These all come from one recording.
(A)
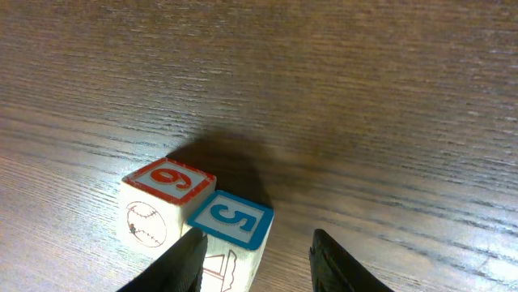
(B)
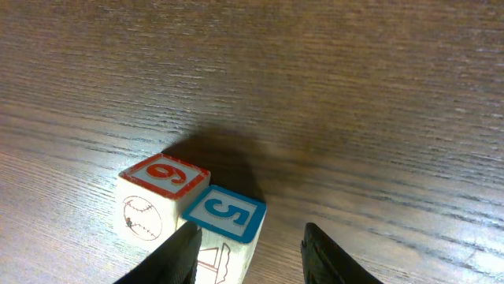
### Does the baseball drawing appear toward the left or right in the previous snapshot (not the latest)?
Left.

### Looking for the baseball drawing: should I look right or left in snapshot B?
Left.

